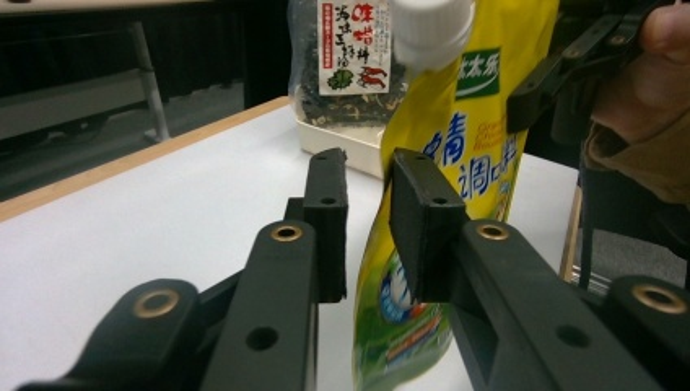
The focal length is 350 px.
(1) If I drew a straight line from the spot at (264, 290) to the spot at (187, 121), how long would it be? (in centimetres) Number only.
Solution: 234.2
(2) Work out how far the spot at (326, 344) is from the camera's viewpoint. (in centimetres) Number only.
Solution: 27.6
(3) Does the spot at (469, 334) appear closer to the camera than the spot at (187, 121) in this picture?
Solution: Yes.
